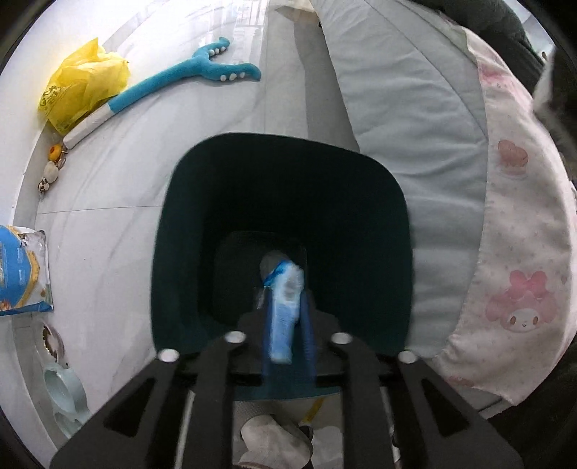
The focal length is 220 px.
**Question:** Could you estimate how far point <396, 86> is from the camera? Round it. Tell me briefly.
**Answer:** It's about 21 cm away.

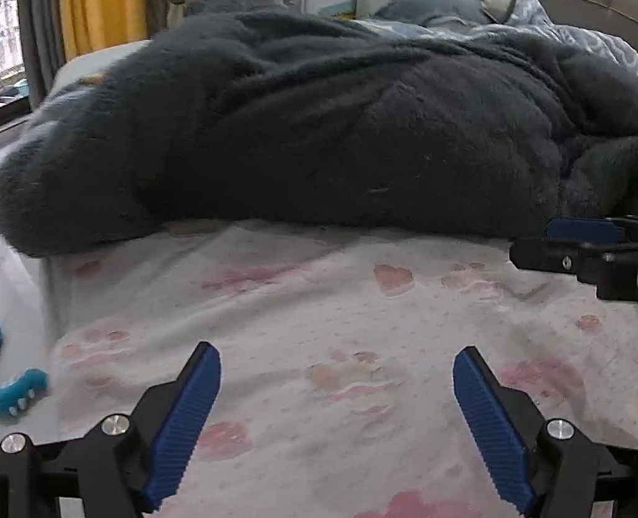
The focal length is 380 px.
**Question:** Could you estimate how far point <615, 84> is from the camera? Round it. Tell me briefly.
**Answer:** It's about 29 cm away.

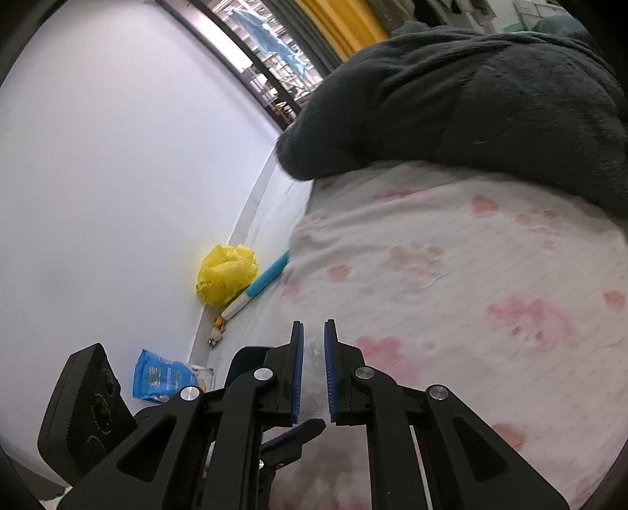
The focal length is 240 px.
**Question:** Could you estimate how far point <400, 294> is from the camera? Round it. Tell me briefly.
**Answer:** It's about 19 cm away.

